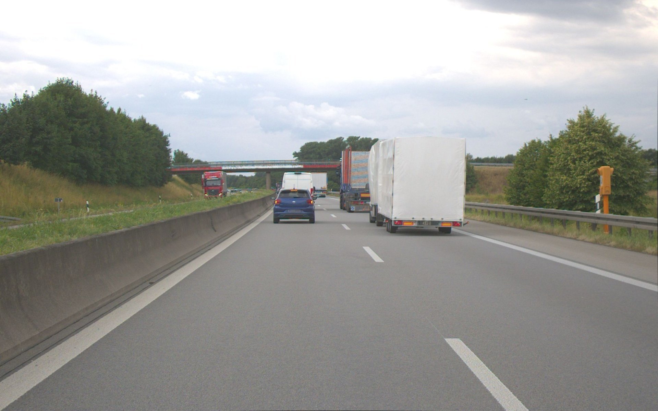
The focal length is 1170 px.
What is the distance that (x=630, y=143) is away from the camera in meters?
73.1

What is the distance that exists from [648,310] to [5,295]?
805 centimetres

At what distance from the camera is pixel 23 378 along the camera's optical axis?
9.24m

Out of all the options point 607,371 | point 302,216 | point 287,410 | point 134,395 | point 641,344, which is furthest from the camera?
point 302,216

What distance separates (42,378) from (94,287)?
16.7 ft

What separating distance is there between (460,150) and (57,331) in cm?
2433

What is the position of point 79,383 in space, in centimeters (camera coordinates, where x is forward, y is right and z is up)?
(910, -192, -140)

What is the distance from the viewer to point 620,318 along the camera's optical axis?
44.5 feet

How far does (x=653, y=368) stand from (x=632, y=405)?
1.83 m

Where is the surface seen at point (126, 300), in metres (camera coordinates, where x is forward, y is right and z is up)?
(15.42, -2.63, -1.29)

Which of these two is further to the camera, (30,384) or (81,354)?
(81,354)

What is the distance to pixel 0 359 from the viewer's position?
31.3 ft

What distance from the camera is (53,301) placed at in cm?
1212

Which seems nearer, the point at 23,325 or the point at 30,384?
the point at 30,384

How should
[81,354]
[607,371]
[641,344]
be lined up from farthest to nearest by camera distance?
1. [641,344]
2. [81,354]
3. [607,371]

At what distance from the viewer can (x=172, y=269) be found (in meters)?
20.2

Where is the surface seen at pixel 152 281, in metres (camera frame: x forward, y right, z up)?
(18.12, -2.69, -1.24)

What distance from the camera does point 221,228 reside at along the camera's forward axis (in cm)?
3224

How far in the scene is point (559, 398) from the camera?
8.62 meters

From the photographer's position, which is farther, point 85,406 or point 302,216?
point 302,216

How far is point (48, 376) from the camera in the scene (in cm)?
934

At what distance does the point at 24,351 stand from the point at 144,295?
588 centimetres

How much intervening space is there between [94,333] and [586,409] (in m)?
5.67
